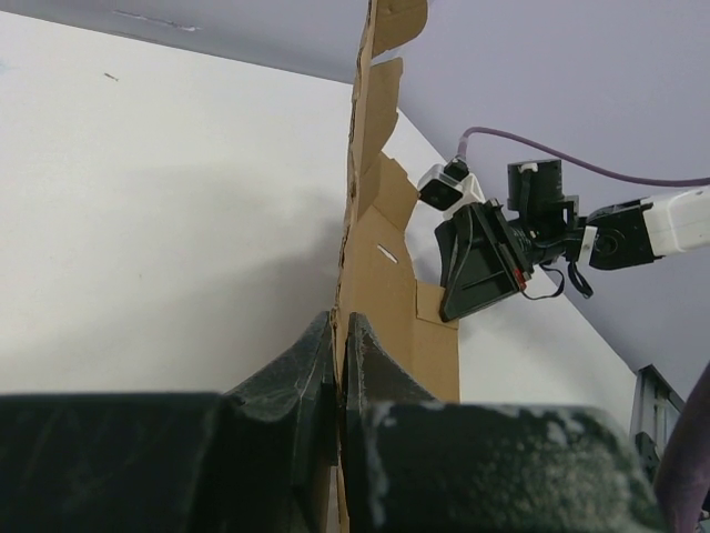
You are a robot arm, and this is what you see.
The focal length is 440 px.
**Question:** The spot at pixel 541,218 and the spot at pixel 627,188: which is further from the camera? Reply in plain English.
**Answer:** Between the spot at pixel 541,218 and the spot at pixel 627,188, the more distant from the lens is the spot at pixel 627,188.

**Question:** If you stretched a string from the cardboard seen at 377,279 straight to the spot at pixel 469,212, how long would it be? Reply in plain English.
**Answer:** distance from the cardboard seen at 377,279 to the spot at pixel 469,212 is roughly 130 millimeters

